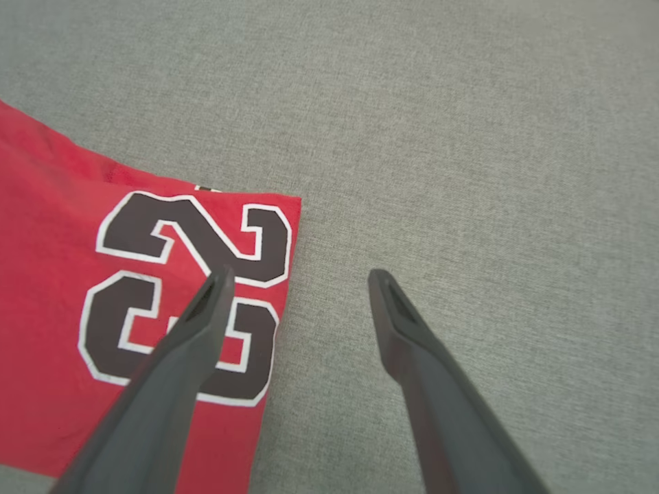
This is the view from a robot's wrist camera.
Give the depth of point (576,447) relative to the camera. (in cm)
15.6 cm.
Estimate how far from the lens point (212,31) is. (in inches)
8.6 in.
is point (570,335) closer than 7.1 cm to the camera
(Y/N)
N.
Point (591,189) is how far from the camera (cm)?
19.4 cm.
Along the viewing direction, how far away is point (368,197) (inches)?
7.1 in.
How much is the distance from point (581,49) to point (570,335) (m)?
0.192 m.
